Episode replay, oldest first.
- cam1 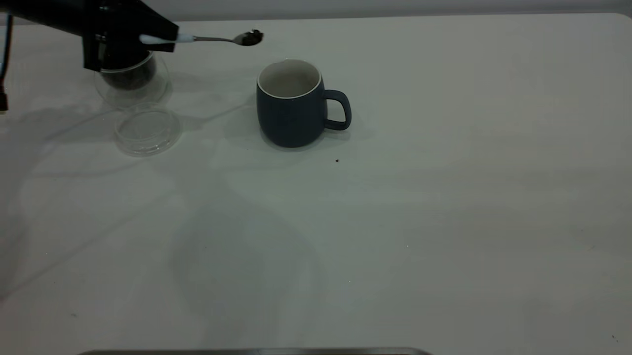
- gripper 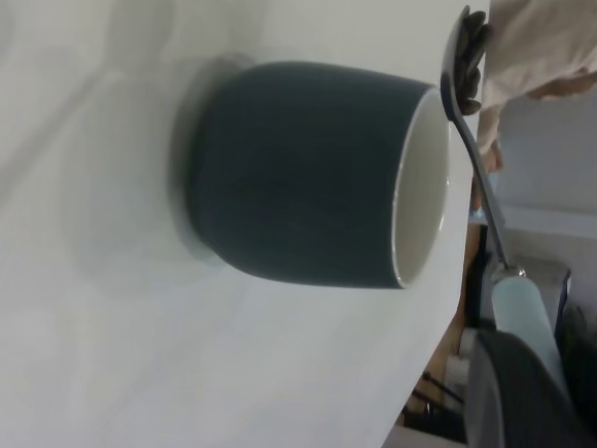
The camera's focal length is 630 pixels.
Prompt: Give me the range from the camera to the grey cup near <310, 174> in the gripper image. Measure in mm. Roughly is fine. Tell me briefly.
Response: 239 millimetres.

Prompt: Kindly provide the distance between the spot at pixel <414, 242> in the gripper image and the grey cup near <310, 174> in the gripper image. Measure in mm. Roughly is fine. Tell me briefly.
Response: Somewhere around 65 millimetres.

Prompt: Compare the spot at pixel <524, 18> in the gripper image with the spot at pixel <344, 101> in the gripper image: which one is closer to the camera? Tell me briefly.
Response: I'd say the spot at pixel <344, 101> in the gripper image.

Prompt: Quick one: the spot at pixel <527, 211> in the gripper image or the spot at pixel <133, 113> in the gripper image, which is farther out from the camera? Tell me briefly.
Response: The spot at pixel <527, 211> in the gripper image sits farther back.

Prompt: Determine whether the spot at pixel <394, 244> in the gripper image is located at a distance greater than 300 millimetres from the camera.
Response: nope

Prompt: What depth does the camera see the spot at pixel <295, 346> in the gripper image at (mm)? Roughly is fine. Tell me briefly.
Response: About 393 millimetres from the camera.

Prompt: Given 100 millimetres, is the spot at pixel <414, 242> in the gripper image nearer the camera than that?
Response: nope

